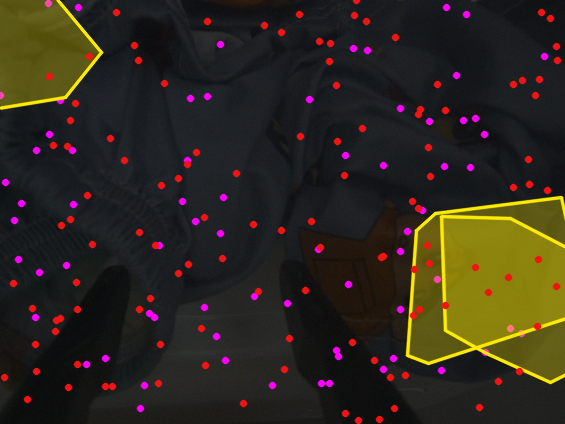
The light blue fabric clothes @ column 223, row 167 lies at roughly 3.8in from the camera.
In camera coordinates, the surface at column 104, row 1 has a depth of 3.5in.
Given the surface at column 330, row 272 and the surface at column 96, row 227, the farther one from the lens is the surface at column 330, row 272.
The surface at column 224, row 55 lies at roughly 4.1in from the camera.
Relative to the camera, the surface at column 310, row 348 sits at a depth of 3.2in.
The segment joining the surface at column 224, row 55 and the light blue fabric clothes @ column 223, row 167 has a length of 1.3in.
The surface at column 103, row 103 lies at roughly 3.5in from the camera.
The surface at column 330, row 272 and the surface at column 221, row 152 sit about 1.8in from each other.
